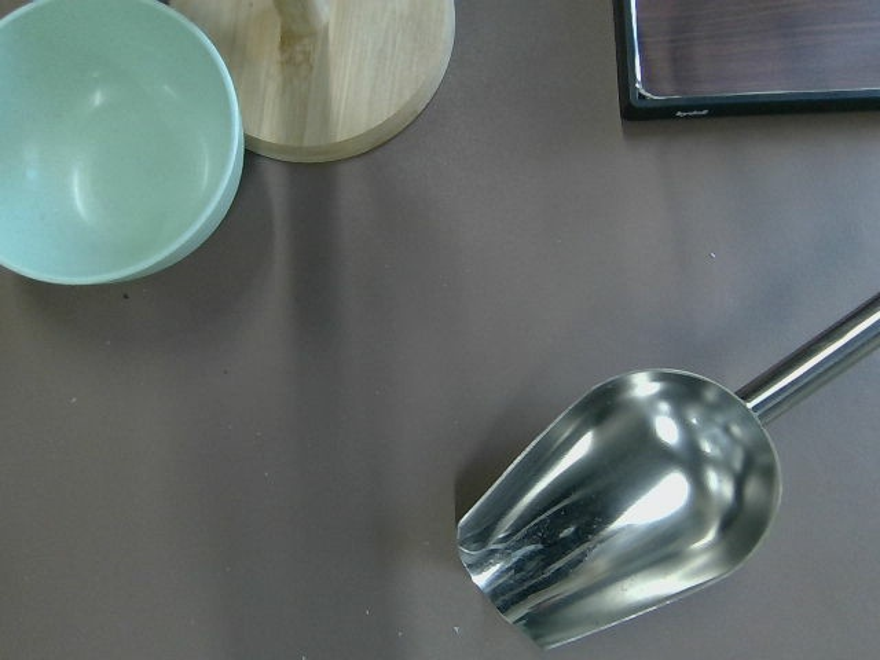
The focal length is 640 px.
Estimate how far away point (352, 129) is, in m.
0.32
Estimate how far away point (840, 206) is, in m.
0.33
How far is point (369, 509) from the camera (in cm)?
31.6
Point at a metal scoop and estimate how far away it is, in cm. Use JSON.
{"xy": [626, 502], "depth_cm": 29.9}
